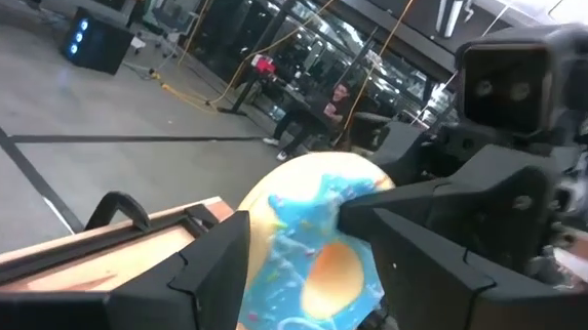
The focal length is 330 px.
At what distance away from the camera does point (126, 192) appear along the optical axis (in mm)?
1978

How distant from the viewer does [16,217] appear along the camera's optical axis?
1402 millimetres

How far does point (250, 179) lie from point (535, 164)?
3108 millimetres

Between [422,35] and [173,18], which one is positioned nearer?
[422,35]

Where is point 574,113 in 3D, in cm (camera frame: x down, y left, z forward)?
(-2.3, -12.5, 15.1)

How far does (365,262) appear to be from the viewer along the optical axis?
12.9cm

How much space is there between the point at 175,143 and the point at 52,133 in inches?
38.81

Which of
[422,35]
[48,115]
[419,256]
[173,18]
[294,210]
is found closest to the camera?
[419,256]

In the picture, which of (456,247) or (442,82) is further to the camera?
(442,82)

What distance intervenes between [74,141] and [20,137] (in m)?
0.293

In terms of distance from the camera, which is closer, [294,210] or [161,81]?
[294,210]

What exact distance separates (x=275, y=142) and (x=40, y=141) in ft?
9.379

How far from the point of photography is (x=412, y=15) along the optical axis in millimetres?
3867

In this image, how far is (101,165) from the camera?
2032mm

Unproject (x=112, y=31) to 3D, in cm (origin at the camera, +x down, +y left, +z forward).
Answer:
(-123.1, 167.0, 298.6)

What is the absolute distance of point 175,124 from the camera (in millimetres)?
3190

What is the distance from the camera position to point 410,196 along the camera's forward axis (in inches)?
4.78

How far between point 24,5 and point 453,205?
3.838 m

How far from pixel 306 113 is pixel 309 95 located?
0.217 meters

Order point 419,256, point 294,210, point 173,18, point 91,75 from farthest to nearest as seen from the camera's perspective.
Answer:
1. point 173,18
2. point 91,75
3. point 294,210
4. point 419,256

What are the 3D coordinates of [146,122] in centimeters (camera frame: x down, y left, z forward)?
(-37.1, 128.9, 285.2)

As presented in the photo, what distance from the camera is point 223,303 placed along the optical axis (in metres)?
0.073

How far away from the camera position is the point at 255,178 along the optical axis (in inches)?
128.47
